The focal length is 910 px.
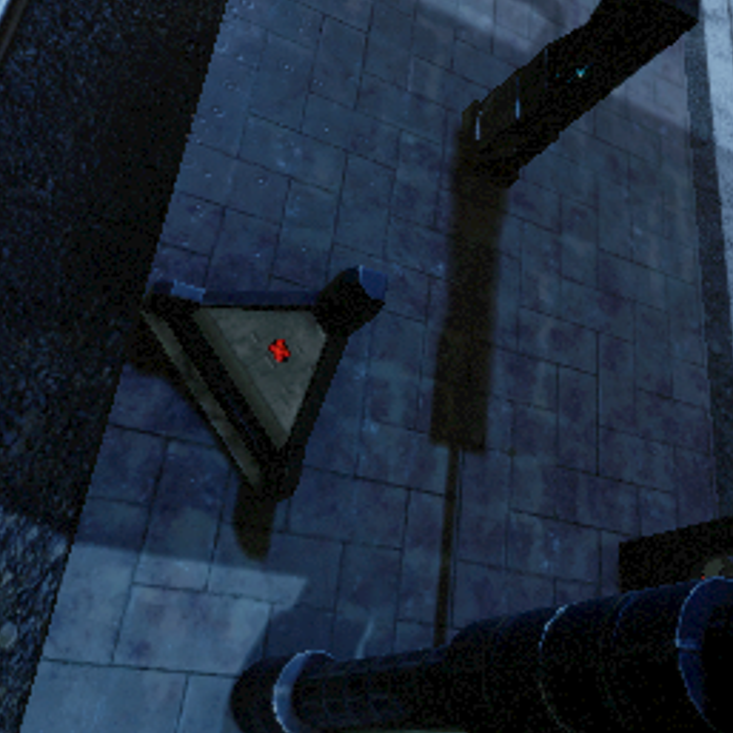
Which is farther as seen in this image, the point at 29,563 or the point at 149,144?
the point at 149,144

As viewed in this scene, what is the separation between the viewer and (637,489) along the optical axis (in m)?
7.46

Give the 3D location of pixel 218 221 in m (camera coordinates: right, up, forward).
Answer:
(-0.99, 1.05, 6.53)

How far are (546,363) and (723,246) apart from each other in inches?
113

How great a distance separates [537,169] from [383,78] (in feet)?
5.38

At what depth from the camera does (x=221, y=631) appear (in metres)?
5.81

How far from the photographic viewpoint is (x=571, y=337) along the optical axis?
7633 mm

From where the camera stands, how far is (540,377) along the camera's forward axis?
7.36 m

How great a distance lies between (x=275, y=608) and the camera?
5976mm

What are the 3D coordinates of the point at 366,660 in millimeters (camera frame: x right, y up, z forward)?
(47, -1331, 4625)

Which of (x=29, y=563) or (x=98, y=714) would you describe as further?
(x=29, y=563)

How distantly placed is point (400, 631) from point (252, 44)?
443cm

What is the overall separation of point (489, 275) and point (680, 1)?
271cm

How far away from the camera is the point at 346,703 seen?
4.61 metres

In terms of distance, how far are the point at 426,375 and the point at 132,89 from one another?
10.5 ft

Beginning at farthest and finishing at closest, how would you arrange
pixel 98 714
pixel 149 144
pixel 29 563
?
pixel 149 144, pixel 29 563, pixel 98 714

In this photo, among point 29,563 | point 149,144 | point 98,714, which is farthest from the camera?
point 149,144

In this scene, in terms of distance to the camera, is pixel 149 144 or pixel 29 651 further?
pixel 149 144

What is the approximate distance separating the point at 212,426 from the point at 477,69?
164 inches

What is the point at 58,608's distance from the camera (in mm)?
5496

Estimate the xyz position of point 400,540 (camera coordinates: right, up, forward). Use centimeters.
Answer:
(28, -112, 645)

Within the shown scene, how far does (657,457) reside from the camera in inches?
302

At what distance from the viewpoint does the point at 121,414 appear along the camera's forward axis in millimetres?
5900
